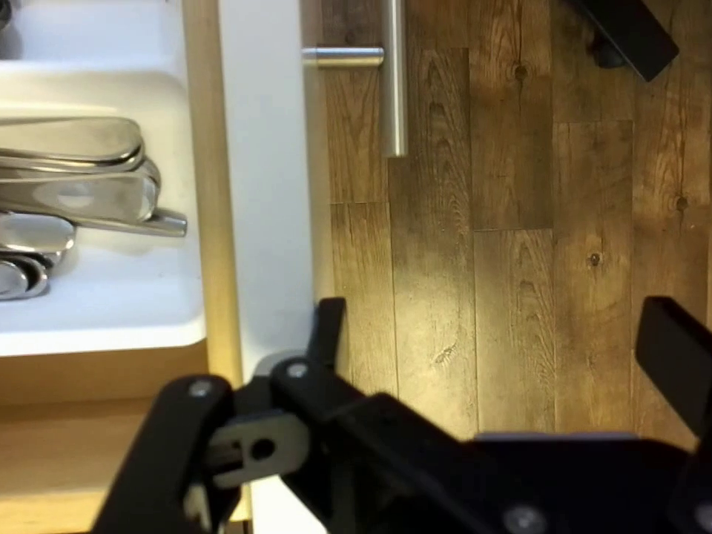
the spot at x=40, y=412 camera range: 23.3 cm
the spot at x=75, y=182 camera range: 22.1 cm
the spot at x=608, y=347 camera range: 99.9 cm
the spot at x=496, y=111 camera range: 94.9 cm
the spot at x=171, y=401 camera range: 10.5 cm
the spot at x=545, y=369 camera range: 100.3 cm
